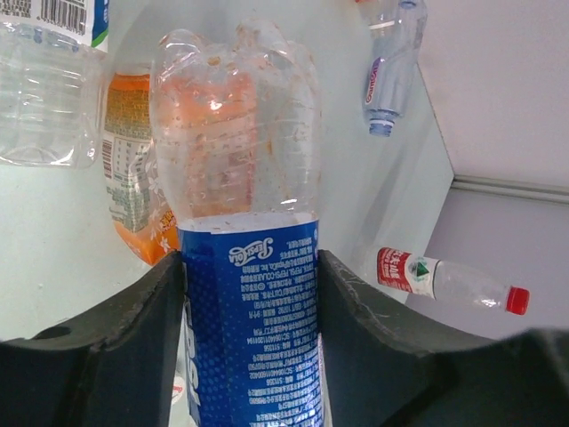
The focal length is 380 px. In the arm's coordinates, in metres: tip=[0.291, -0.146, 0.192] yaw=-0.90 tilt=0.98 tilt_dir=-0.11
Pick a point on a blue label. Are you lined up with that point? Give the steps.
Blue label: at (254, 386)
Spot straight below the gripper: (69, 195)
Gap right in the image ~ -0.024 m (measured in the arm's xy plane; from this camera angle, the point appears right of the landing spot)
Gap up in the image ~ -0.029 m
Image right, in the arm's axes = (cos(yaw), sin(yaw)) = (cos(-0.90), sin(-0.90)) = (0.622, -0.783)
Image up, in the arm's axes = (-sin(yaw), cos(yaw)) = (0.783, 0.622)
Move = gap right * image right + gap up * image up = -0.024 * (0.622, -0.783) + (-0.029) * (0.783, 0.622) = (-0.038, 0.001) m
Goal = tip + move = (0.291, -0.146) + (-0.038, 0.001) = (0.253, -0.145) m
Distance to move = sqrt((-0.038)**2 + 0.001**2) = 0.038 m
Lined up (within 0.02 m)? 0.038 >= 0.02, so no
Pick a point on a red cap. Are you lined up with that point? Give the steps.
Red cap: at (518, 295)
Spot straight below the gripper: (69, 195)
Gap right in the image ~ 0.416 m
Gap up in the image ~ -0.153 m
Image right, in the arm's axes = (cos(yaw), sin(yaw)) = (cos(-0.90), sin(-0.90)) = (0.622, -0.783)
Image up, in the arm's axes = (-sin(yaw), cos(yaw)) = (0.783, 0.622)
Move = gap right * image right + gap up * image up = 0.416 * (0.622, -0.783) + (-0.153) * (0.783, 0.622) = (0.139, -0.421) m
Goal = tip + move = (0.291, -0.146) + (0.139, -0.421) = (0.430, -0.567) m
Distance to move = sqrt(0.139**2 + (-0.421)**2) = 0.443 m
Lined up (within 0.02 m)? 0.443 >= 0.02, so no
